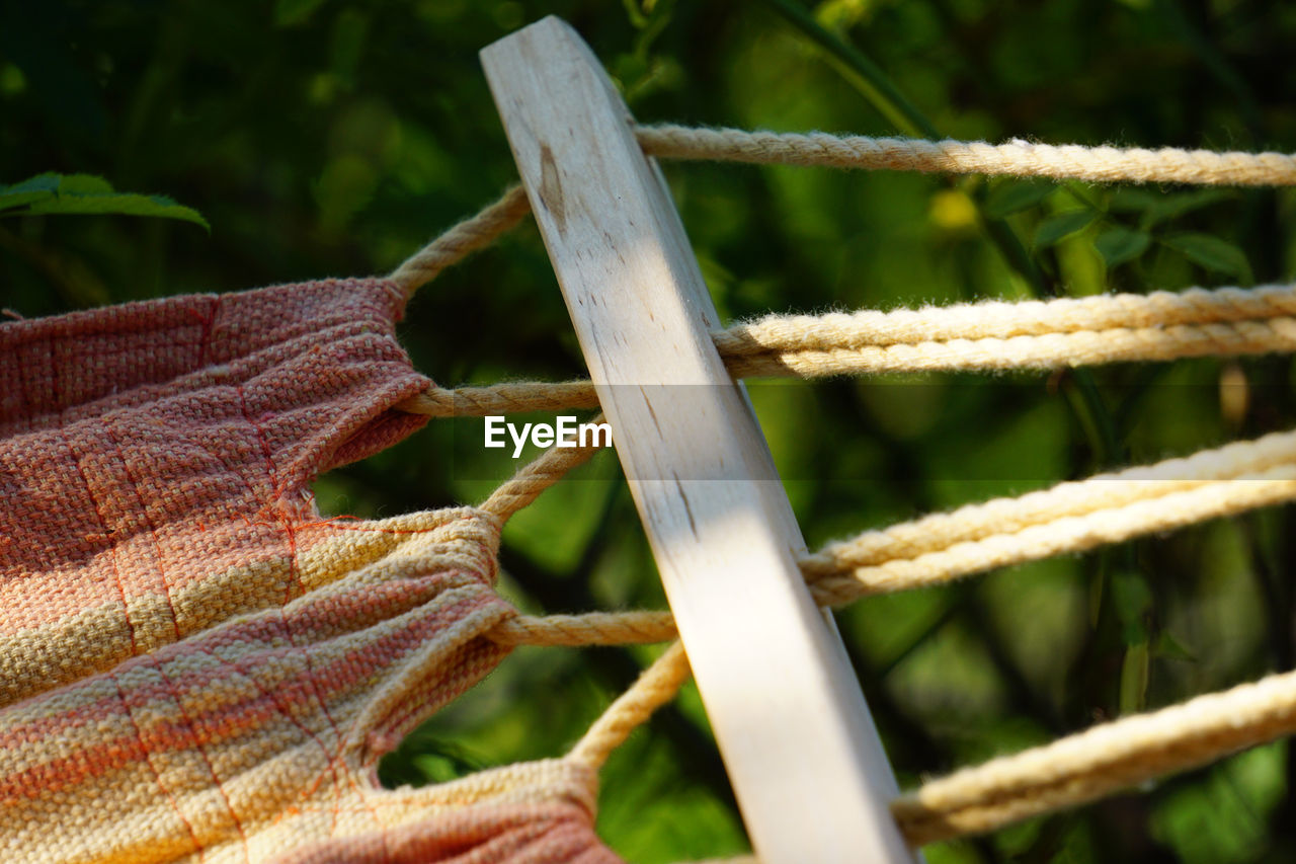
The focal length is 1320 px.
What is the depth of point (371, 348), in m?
0.431
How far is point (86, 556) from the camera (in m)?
0.406
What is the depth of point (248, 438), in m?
0.418
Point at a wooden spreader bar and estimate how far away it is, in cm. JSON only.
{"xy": [695, 466], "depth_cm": 36.8}
